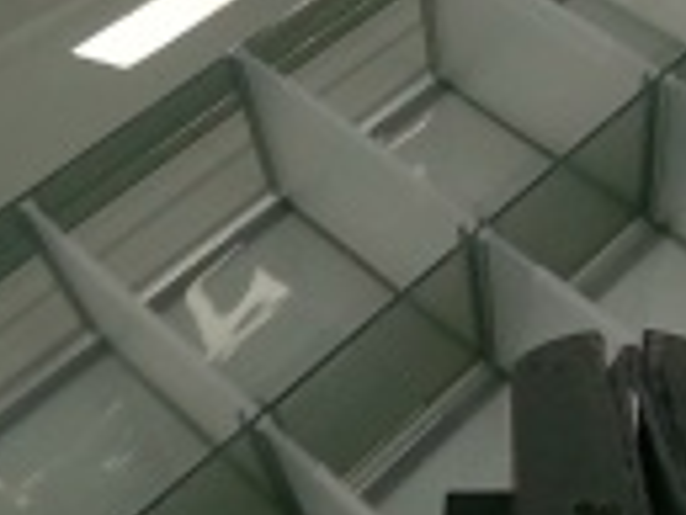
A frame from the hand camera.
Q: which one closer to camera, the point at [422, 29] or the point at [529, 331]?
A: the point at [529, 331]
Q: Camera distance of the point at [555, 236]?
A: 211 millimeters
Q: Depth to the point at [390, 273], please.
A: 228 millimeters
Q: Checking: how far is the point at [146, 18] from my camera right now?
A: 289 millimeters
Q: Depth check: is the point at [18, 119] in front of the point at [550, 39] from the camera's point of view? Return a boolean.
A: false
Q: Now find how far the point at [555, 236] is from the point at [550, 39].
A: 40 millimeters
